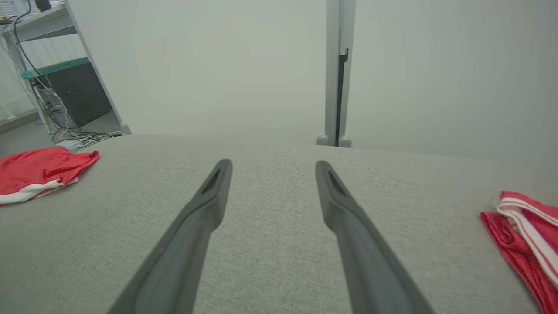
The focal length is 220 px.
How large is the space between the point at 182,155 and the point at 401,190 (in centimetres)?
39.5

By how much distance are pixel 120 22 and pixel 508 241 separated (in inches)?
44.01

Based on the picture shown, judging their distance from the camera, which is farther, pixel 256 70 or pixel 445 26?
pixel 256 70

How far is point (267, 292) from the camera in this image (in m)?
0.192

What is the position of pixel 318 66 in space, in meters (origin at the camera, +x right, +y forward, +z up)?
(0.119, 0.610, 0.248)

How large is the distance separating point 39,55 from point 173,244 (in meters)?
2.526

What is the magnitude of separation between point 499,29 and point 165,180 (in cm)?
74.8

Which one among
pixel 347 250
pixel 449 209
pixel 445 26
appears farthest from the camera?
pixel 445 26

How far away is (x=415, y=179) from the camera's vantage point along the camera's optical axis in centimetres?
30.6

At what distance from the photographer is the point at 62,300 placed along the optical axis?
0.670 feet

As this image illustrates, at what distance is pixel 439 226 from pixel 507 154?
1.809 ft

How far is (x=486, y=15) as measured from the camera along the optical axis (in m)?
0.432

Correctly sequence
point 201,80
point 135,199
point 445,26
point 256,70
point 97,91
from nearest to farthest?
point 135,199 < point 445,26 < point 256,70 < point 201,80 < point 97,91

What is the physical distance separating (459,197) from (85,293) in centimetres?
44.7

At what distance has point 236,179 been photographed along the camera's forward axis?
0.338 m

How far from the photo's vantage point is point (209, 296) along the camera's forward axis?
19.5cm

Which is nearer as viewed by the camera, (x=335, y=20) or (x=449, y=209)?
(x=449, y=209)

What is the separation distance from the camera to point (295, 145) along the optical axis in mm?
448

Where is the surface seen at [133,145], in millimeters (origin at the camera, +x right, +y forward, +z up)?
(-350, 514, 18)

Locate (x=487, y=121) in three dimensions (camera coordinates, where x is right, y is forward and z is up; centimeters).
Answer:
(54.2, 53.0, 8.2)

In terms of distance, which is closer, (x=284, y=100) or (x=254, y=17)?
(x=254, y=17)

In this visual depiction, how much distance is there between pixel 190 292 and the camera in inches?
2.43

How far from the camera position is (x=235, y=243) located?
23.8cm
